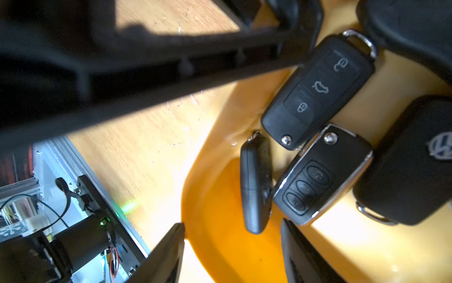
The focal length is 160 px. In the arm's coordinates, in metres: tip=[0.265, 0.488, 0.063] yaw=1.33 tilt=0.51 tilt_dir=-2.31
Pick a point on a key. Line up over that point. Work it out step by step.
Key: pixel (255, 181)
Spot straight below the gripper: (241, 211)
Error right in the image ≈ 0.008 m
Error up in the image ≈ 0.022 m
Image right, in the arm's axes = (cos(yaw), sin(yaw)) = (cos(1.33), sin(1.33)) = (0.238, 0.971)
Image up, in the arm's axes = (-sin(yaw), cos(yaw)) = (-0.971, 0.238)
Move = error right × image right + error up × image up = 0.008 × (0.238, 0.971) + 0.022 × (-0.971, 0.238) = (-0.019, 0.013) m
Target = tip + move = (0.265, 0.488) + (-0.019, 0.013) = (0.246, 0.501) m
Length of the move = √((-0.019)² + 0.013²) = 0.023 m
Already lined up (within 0.02 m)? 0.023 ≥ 0.02, so no
